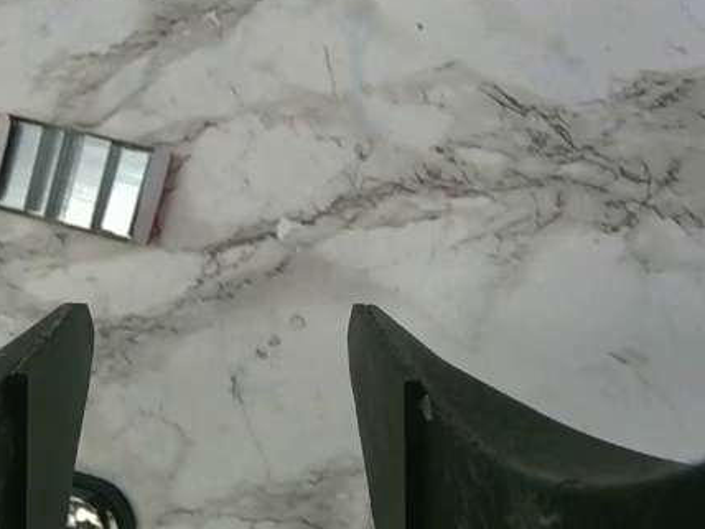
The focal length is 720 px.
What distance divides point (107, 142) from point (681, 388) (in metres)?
0.237

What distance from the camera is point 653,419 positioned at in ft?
0.930

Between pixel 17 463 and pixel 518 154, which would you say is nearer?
pixel 17 463

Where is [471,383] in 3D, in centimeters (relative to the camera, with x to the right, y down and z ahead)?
(1.6, 1.7, 10.6)

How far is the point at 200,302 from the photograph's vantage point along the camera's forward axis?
0.925 feet

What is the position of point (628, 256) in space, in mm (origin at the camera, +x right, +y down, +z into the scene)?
(101, -4, 284)

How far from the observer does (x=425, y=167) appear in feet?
0.929

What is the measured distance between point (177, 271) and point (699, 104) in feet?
0.684

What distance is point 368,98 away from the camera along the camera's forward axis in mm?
283

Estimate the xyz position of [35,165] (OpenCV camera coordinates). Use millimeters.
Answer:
(-129, -40, 275)

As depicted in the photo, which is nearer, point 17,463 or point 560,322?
point 17,463

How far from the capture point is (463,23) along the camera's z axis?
283 millimetres

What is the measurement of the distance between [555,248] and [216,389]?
141 mm

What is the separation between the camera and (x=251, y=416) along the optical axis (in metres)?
0.282

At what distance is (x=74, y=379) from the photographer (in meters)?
0.128

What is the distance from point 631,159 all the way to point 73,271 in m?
0.222

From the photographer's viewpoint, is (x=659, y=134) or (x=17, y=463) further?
(x=659, y=134)

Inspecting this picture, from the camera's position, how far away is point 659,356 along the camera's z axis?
28.4cm

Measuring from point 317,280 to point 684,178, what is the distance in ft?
0.465

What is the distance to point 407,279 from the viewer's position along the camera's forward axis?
283 mm

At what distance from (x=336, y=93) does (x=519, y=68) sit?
0.070 m
